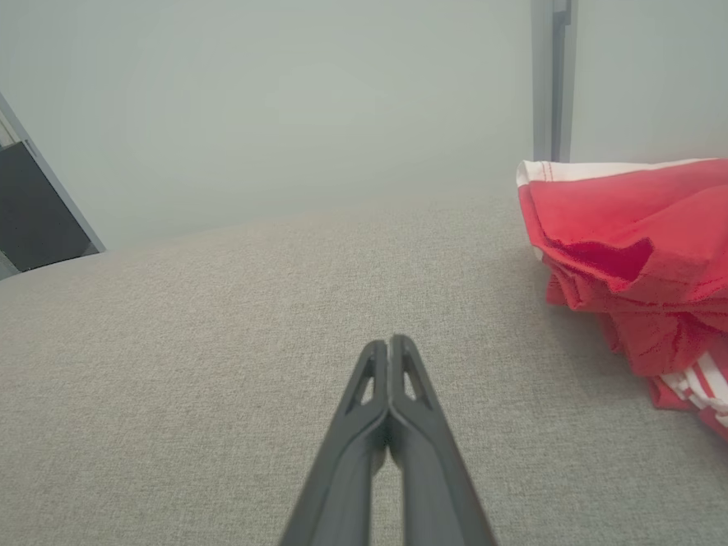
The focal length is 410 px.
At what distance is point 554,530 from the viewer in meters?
0.156

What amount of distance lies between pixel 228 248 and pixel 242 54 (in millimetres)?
416

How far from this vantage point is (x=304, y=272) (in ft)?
1.214

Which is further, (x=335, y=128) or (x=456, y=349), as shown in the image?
(x=335, y=128)

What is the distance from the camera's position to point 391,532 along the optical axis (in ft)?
0.560

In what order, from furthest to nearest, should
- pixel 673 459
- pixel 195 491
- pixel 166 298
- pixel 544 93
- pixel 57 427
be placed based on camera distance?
pixel 544 93, pixel 166 298, pixel 57 427, pixel 195 491, pixel 673 459

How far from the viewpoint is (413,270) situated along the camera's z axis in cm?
32.5

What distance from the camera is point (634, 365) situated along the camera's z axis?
18.5 cm

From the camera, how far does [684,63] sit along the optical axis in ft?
2.063

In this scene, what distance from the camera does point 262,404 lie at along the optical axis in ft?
0.817

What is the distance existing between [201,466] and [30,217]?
1.376 m

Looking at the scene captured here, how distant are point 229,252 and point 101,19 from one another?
0.546 meters

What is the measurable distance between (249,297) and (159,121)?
58.8cm

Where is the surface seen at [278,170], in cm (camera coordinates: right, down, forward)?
(-16.4, -19.4, 80.4)

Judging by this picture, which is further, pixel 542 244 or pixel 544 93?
pixel 544 93

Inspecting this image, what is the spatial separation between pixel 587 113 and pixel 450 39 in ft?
0.853

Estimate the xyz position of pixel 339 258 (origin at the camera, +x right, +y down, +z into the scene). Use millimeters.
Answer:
(-23, -12, 375)

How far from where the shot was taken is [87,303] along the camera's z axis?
17.27 inches

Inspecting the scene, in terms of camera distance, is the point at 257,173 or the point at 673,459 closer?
the point at 673,459

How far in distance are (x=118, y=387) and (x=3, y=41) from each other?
31.05 inches

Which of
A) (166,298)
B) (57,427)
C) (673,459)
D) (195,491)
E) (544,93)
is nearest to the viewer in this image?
(673,459)

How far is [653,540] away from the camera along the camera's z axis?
0.466ft

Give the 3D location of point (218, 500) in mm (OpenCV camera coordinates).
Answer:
(-79, 122, 207)
